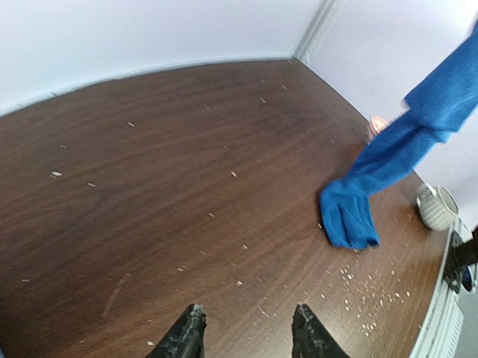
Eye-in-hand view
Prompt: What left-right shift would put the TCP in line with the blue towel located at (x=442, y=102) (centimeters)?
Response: right by 24.2

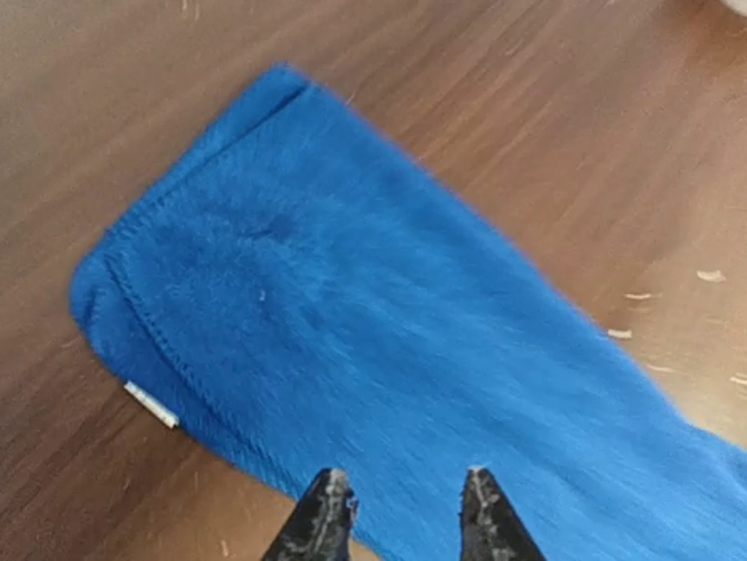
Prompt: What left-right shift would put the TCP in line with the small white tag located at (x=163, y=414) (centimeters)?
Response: left by 9.3

